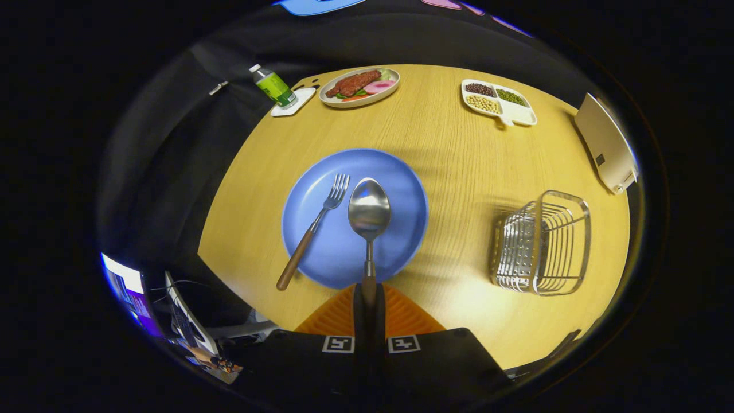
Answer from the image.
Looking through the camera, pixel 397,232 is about 21.9 centimeters away.
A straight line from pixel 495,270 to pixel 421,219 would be 10.8 centimeters long.
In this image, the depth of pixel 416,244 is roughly 19.5 centimeters.
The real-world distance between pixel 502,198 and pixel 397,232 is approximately 14.7 centimeters.
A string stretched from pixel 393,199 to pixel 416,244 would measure 7.2 centimeters.
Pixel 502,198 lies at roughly 20.1 centimeters from the camera.
